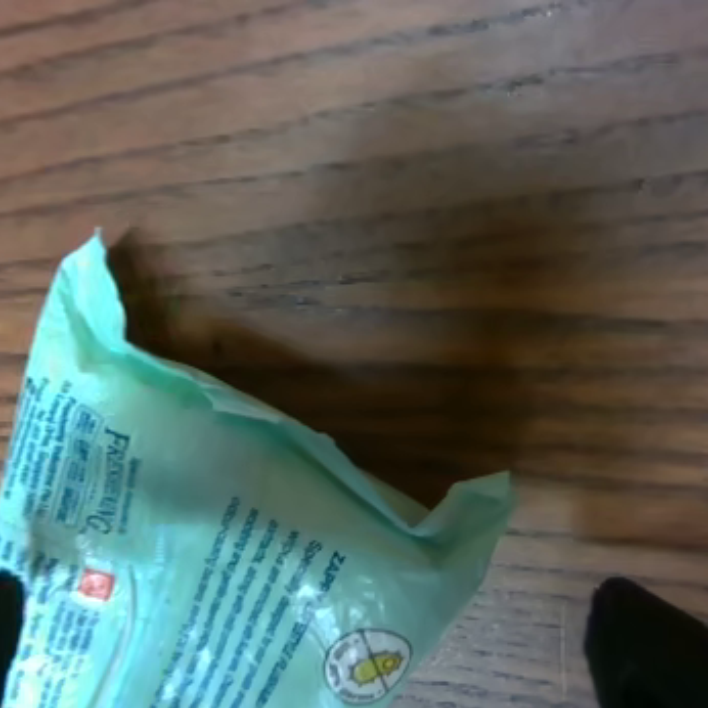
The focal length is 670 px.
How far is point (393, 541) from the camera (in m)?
0.093
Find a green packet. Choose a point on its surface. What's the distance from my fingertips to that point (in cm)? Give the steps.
Where the fingertips would meet: pixel (303, 609), depth ≈ 9.5 cm
Green packet: pixel (250, 584), depth ≈ 9.6 cm
Ahead = object depth - fingertip depth = 9.6 - 9.5 = 0.1 cm
Right of the fingertips ≈ -0.8 cm
Down from the fingertips ≈ -0.3 cm
Distance = √(ahead² + right² + down²) = √(0.1² + (-0.8)² + (-0.3)²) = 0.9 cm
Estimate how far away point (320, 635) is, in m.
0.095
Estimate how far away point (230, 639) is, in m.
0.098
